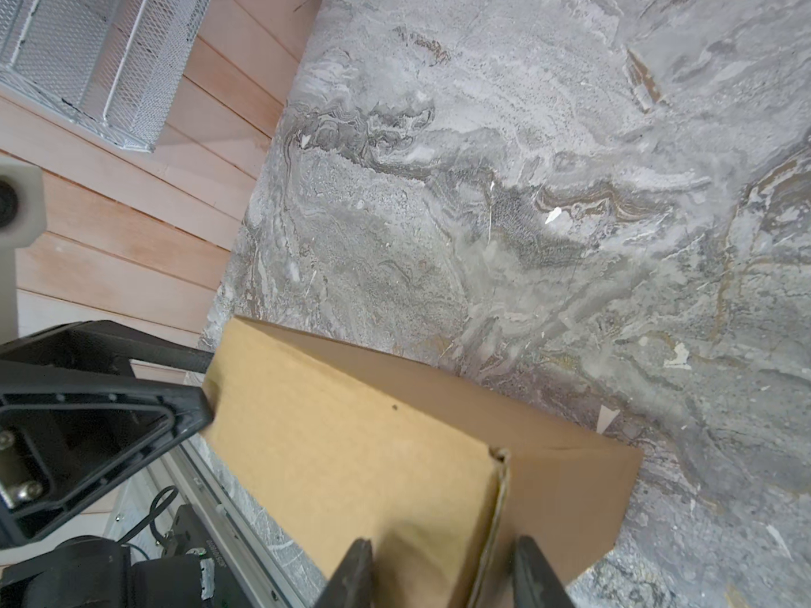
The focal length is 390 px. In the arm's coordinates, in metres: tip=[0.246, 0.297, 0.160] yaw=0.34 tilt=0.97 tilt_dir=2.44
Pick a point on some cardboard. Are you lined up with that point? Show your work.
Cardboard: pixel (366, 445)
Where the gripper would land, going straight down: (437, 558)
Error right in the picture ≈ -0.019 m
Error up in the picture ≈ 0.026 m
Picture right, in the arm's axes = (cos(yaw), sin(yaw)) = (cos(0.34), sin(0.34)) = (0.943, 0.333)
Picture up, in the arm's axes = (-sin(yaw), cos(yaw)) = (-0.333, 0.943)
Move = error right * picture right + error up * picture up = -0.019 * (0.943, 0.333) + 0.026 * (-0.333, 0.943) = (-0.027, 0.018) m
Goal = tip + move = (0.246, 0.297) + (-0.027, 0.018) = (0.219, 0.315) m
Length of the move = sqrt((-0.027)^2 + 0.018^2) = 0.032 m
Lined up (within 0.02 m)? 0.032 >= 0.02, so no
